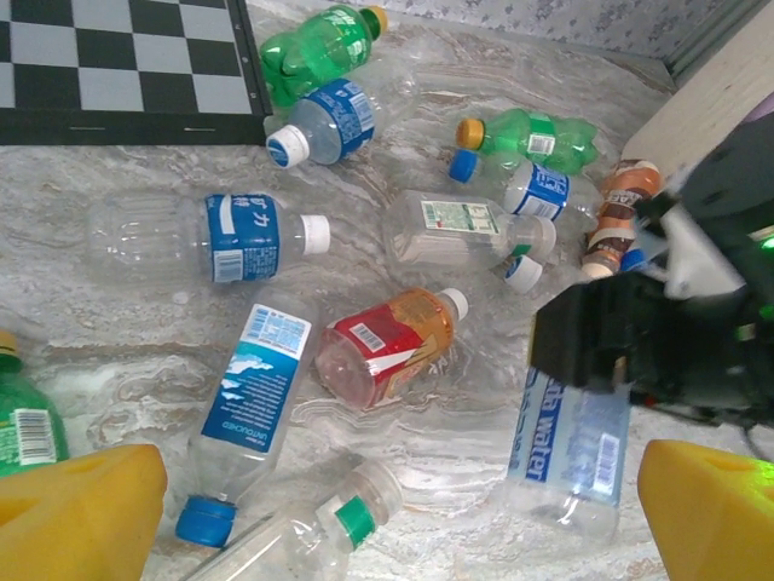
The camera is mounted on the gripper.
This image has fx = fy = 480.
Estimate the position of the blue label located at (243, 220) with respect to the gripper's fingertips: three numbers x, y, z in centimeters, camera axes x right, y down, z forward.
=> [-10.3, -8.3, 23.1]
With x right, y down, z forward as the camera axes, give the position of the blue-labelled bottle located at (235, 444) relative to the gripper's fingertips in centimeters.
=> [-9.3, 5.4, 18.1]
